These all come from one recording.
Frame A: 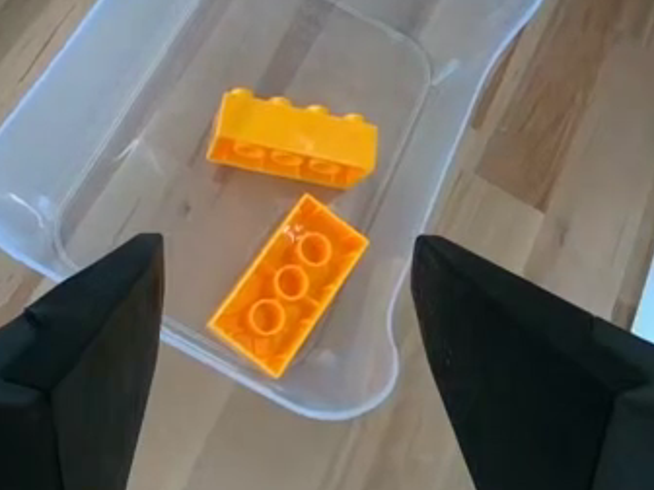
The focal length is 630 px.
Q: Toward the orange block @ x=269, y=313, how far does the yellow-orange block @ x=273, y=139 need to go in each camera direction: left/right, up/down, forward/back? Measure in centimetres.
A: Left 0.2 cm, down 6.7 cm, back 1.2 cm
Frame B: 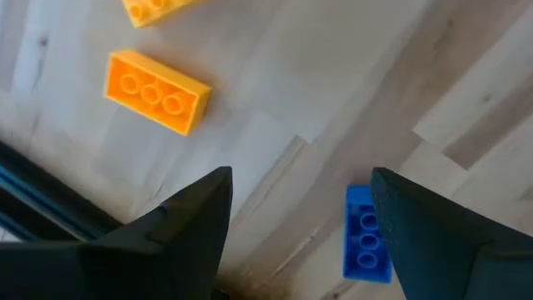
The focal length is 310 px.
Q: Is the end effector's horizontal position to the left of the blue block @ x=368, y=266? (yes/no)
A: Yes
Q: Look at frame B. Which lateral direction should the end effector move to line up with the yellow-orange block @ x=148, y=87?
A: Left
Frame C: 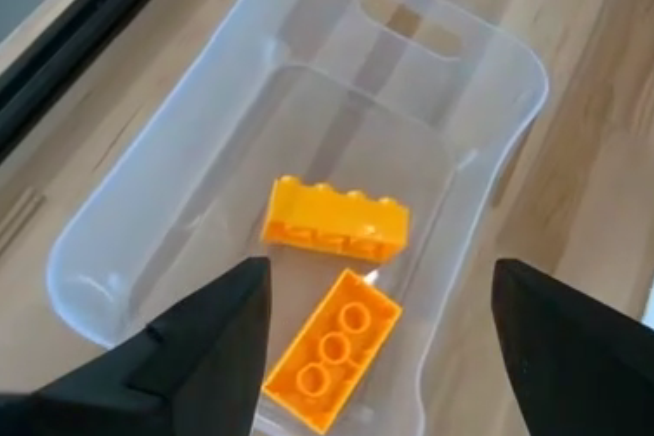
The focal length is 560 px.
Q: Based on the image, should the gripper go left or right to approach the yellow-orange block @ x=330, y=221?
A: Left
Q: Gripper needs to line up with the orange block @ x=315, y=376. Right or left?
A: Left
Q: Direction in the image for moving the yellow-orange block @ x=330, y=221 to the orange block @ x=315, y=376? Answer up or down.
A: Down
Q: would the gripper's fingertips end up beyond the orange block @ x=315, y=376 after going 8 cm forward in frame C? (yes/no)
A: No
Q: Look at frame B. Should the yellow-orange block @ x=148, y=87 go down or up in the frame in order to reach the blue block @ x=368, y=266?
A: Down
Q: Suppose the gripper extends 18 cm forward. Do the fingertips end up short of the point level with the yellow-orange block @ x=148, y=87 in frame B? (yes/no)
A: No
